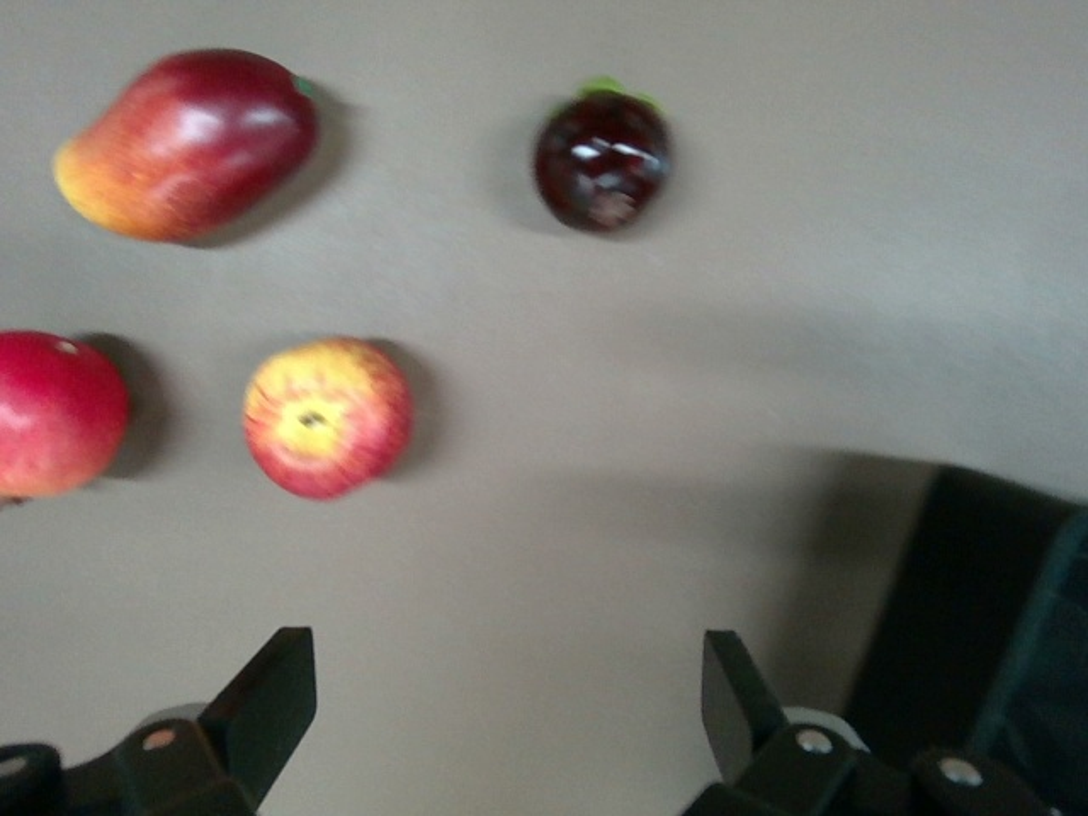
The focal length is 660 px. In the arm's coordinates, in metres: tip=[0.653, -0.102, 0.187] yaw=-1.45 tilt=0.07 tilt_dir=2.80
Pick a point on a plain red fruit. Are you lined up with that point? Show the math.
Plain red fruit: at (53, 413)
Spot straight below the gripper: (541, 477)
Error right in the image ≈ -0.215 m
Error up in the image ≈ 0.046 m
Image right, in the arm's axes = (cos(yaw), sin(yaw)) = (cos(-1.45), sin(-1.45)) = (0.121, -0.993)
Image up, in the arm's axes = (-sin(yaw), cos(yaw)) = (0.993, 0.121)
Move = error right × image right + error up × image up = -0.215 × (0.121, -0.993) + 0.046 × (0.993, 0.121) = (0.020, 0.219) m
Goal = tip + move = (0.653, -0.102) + (0.020, 0.219) = (0.673, 0.117) m
Length of the move = √(0.020² + 0.219²) = 0.220 m
Lined up (within 0.02 m)? 0.220 ≥ 0.02, so no
